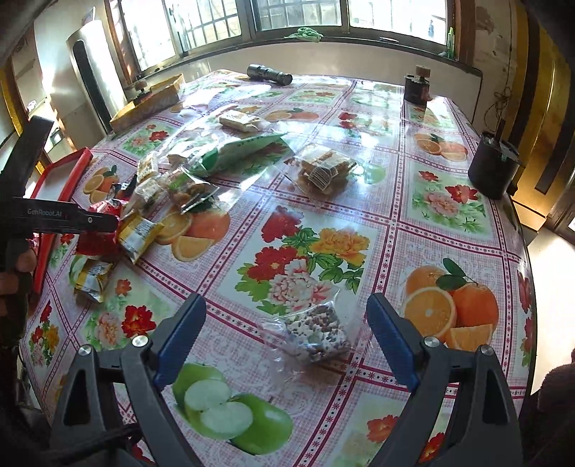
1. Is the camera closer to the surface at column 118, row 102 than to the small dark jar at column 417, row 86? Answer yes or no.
no
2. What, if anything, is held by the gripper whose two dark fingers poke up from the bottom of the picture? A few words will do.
Nothing
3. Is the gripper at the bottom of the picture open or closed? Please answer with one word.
Open
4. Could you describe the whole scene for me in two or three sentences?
A long table covered with a cloth printed with flowers, oranges and green fruit stretches toward a row of windows. Small wrapped packets and clear plastic packages are scattered over it, mostly toward the left and the far end, with one clear packet near the front. Two dark gripper fingers reach in from the bottom, and another black gripper or tool shows at the left edge beside a red tray or box.
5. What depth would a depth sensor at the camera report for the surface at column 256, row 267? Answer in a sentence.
From the lens, the surface at column 256, row 267 is about 0.166 m away.
